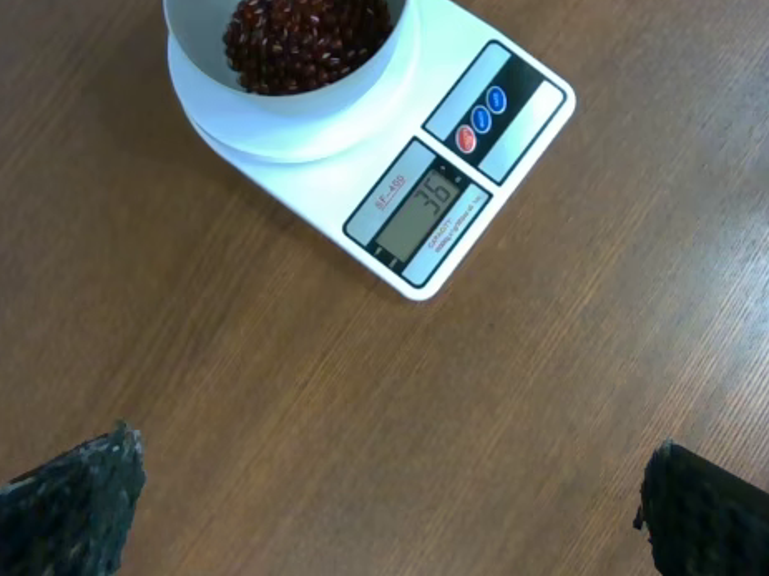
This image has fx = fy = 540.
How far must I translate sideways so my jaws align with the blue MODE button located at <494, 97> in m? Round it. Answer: right 0.05 metres
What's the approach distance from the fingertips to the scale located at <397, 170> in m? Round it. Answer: 0.23 metres
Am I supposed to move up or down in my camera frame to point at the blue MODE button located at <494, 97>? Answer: up
